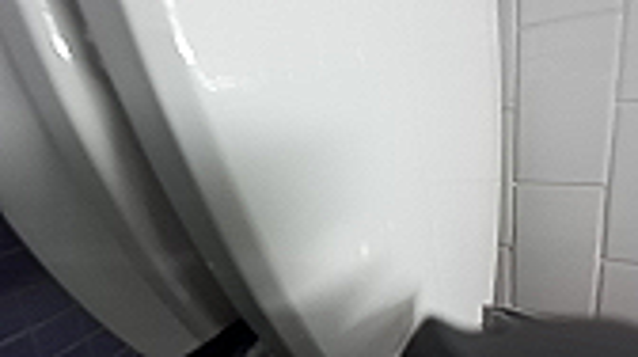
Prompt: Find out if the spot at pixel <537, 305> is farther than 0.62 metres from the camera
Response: no

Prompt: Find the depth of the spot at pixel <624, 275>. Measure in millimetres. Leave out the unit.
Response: 343

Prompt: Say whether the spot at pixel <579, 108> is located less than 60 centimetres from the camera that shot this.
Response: yes

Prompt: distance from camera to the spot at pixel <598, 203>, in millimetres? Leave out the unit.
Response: 346

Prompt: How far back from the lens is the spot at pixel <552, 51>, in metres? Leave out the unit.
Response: 0.350

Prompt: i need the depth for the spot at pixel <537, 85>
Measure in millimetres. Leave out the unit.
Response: 358

